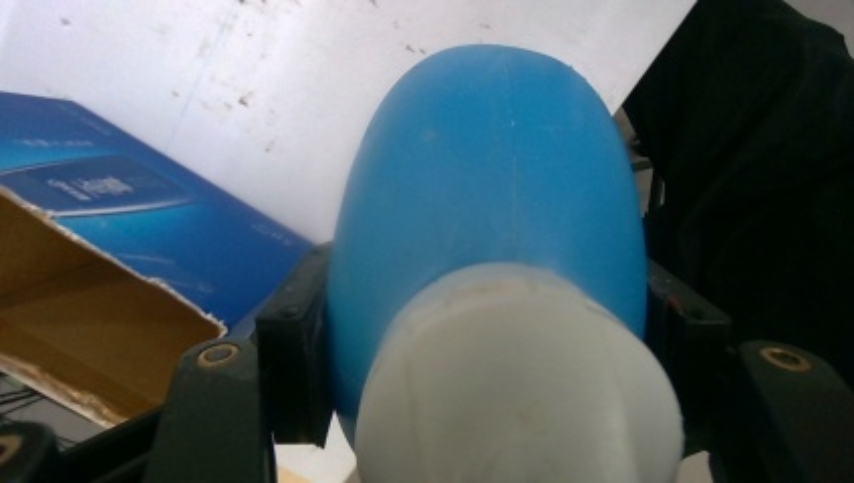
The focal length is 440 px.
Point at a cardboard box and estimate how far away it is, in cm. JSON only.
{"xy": [144, 262], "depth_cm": 23.3}
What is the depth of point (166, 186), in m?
0.321
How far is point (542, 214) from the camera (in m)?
0.070
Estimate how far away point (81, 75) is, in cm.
36.3
